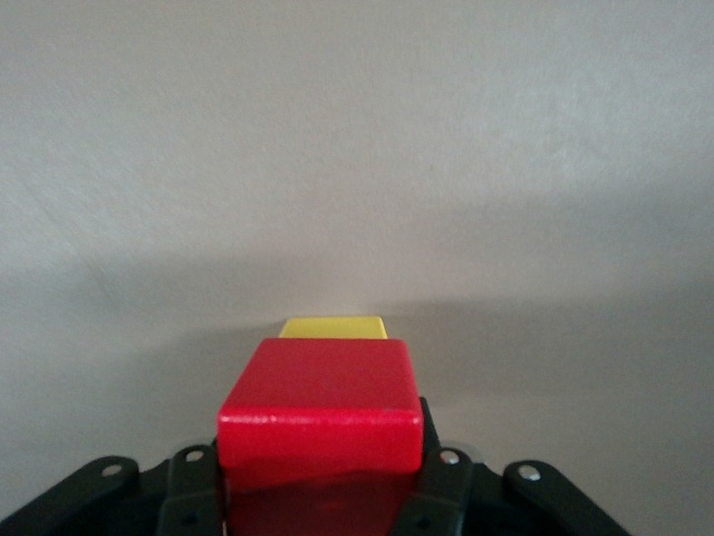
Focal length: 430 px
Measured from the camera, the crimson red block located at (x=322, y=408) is 10.5 centimeters away.
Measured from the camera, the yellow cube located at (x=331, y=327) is 21.5 centimeters away.
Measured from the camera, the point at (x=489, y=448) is 24.4 centimeters away.
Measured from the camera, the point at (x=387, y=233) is 22.6 centimeters away.
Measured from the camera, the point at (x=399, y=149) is 22.0 centimeters away.
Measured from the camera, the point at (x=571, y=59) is 21.4 centimeters away.
